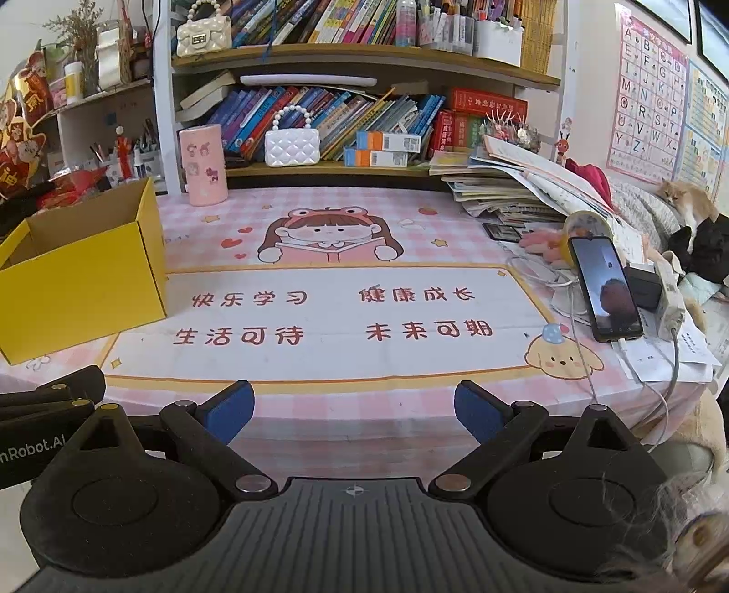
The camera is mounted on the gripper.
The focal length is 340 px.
Behind the surface at (x=69, y=291), at a greater camera distance, sits the surface at (x=584, y=302), by 11.6 cm.
In this image, the depth of the surface at (x=170, y=378) is roughly 27.4 cm.
From the look of it, the surface at (x=302, y=455) is 26.6 cm from the camera.
The distance from the camera to the surface at (x=598, y=288) comes out to 35.3 cm.
The distance from the surface at (x=170, y=378) to the surface at (x=584, y=302) is 49.0 cm.
